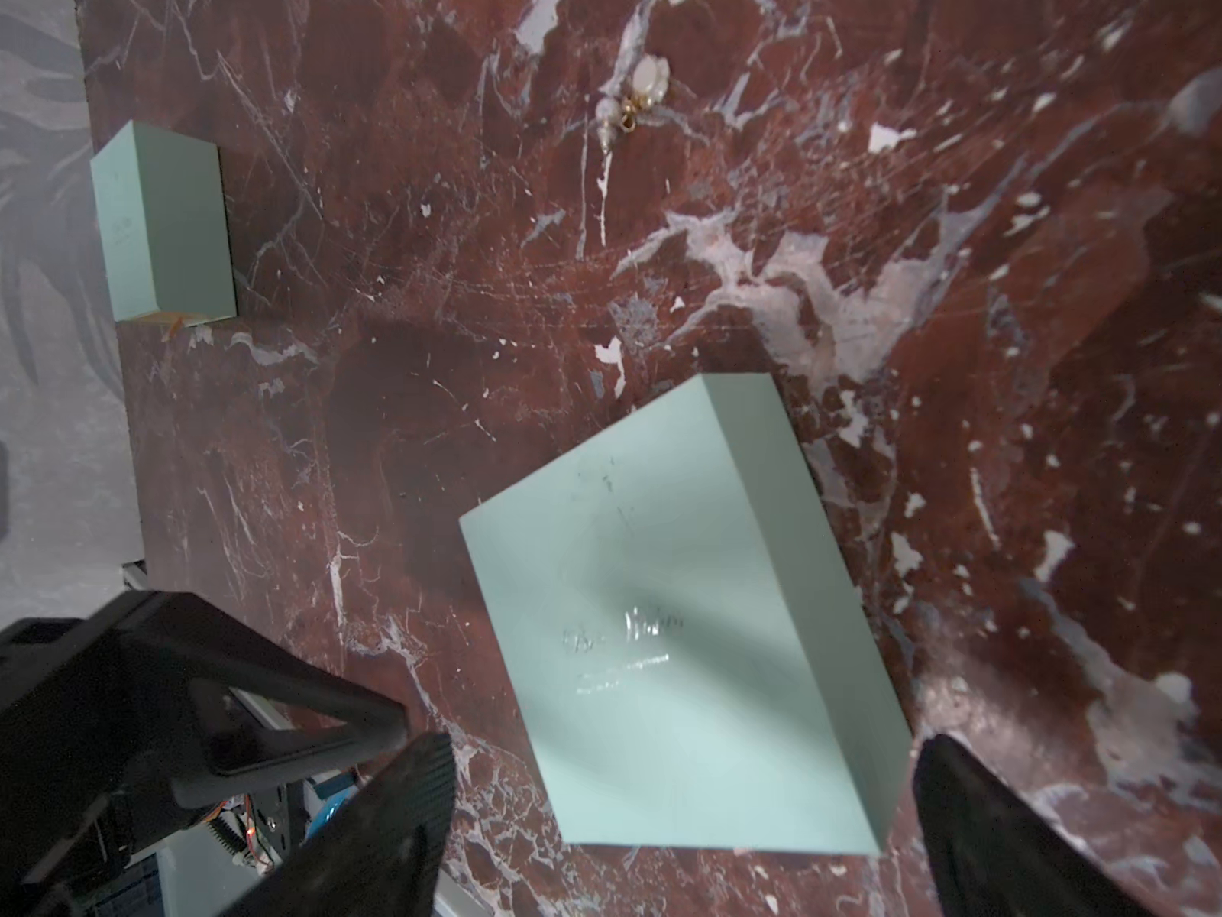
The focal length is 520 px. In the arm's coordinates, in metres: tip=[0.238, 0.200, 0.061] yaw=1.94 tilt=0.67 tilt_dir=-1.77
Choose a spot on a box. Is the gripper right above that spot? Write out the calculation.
Box: at (678, 618)
Going straight down, the gripper lands at: (730, 706)
Error right in the image: about -0.012 m
Error up in the image: about 0.015 m
Image right, in the arm's axes = (cos(yaw), sin(yaw)) = (cos(1.94), sin(1.94)) = (-0.361, 0.933)
Image up, in the arm's axes = (-sin(yaw), cos(yaw)) = (-0.933, -0.361)
Move = error right * image right + error up * image up = -0.012 * (-0.361, 0.933) + 0.015 * (-0.933, -0.361) = (-0.010, -0.017) m
Goal = tip + move = (0.238, 0.200) + (-0.010, -0.017) = (0.228, 0.183) m
Distance to move = sqrt((-0.010)^2 + (-0.017)^2) = 0.01972 m
Lined up (within 0.02 m)? 0.01972 < 0.02, so yes
